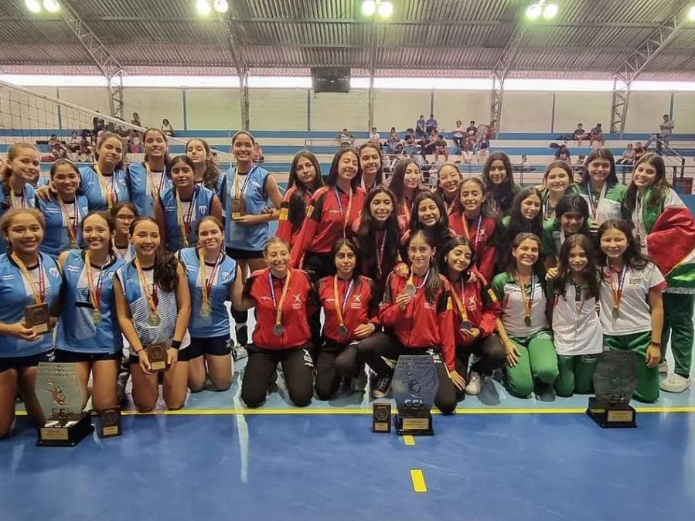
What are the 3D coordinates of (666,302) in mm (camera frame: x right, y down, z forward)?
(2618, 346, 3878)

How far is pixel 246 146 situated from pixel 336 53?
15.5 metres

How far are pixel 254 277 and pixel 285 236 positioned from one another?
1.86ft

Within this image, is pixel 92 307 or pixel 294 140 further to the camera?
pixel 294 140

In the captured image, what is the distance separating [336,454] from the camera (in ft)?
9.46

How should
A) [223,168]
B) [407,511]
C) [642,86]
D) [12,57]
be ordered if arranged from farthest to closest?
[642,86], [12,57], [223,168], [407,511]

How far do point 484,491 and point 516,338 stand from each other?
166 centimetres

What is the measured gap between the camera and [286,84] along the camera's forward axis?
20115mm

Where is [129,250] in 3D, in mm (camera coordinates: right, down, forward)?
(-1799, -86, 3790)

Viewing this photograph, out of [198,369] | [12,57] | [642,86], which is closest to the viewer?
[198,369]

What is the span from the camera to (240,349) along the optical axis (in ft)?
15.6

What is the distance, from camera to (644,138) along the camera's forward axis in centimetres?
2083

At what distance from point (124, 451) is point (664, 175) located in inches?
179

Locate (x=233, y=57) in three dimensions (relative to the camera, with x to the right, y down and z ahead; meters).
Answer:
(-4.24, -7.50, 17.09)

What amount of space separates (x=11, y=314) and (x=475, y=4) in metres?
16.0

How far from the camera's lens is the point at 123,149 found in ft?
13.5

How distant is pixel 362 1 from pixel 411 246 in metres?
13.6

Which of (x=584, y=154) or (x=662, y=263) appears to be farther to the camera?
(x=584, y=154)

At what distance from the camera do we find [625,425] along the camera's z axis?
3269 millimetres

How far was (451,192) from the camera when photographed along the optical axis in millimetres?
4344

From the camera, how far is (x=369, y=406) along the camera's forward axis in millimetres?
3548

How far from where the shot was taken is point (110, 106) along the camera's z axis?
62.7 feet

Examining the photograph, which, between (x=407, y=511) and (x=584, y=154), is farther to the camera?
(x=584, y=154)
